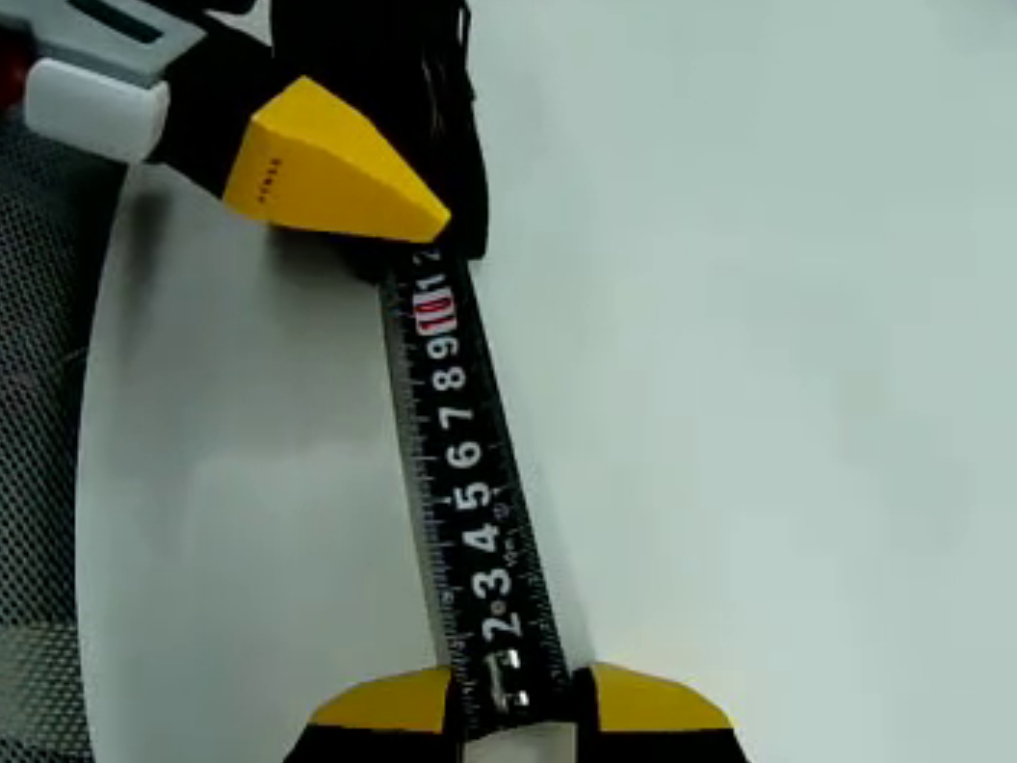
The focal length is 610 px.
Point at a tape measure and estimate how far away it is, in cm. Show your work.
Pixel: (472, 527)
Endpoints: (410, 504), (519, 477)
Size in the image = √((519 − 410)² + (504 − 477)²) = 112 px
True size ≈ 2.3 cm
Distance from the camera = focal length × true size / size in the image = 610 × 2.3 / 112 = 12.5 cm
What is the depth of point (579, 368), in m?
0.159
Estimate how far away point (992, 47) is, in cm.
22.9
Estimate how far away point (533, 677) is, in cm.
10.5
